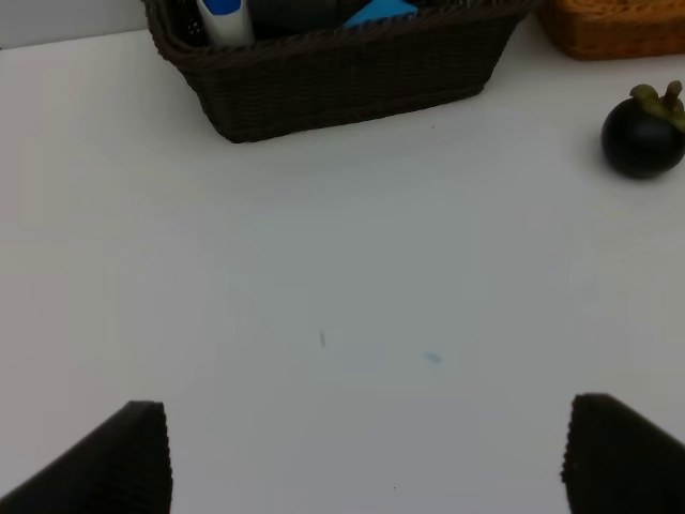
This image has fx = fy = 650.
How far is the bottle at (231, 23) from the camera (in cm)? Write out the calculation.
Real size ≈ 3.4 cm
Edges: (204, 23), (250, 23)
Size in pixels = 250 - 204 = 46 px
Depth = focal length * real size / size in pixels = 650 * 3.4 / 46 = 48.0 cm
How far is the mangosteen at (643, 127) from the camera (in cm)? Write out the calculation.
Real size ≈ 6.7 cm
Edges: (639, 86), (648, 177)
Size in pixels = sqrt((648 - 639)^2 + (177 - 86)^2) = 91 px
Depth = focal length * real size / size in pixels = 650 * 6.7 / 91 = 47.9 cm
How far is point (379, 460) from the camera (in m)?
0.370
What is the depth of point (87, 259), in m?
0.450
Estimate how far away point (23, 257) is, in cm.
44.9
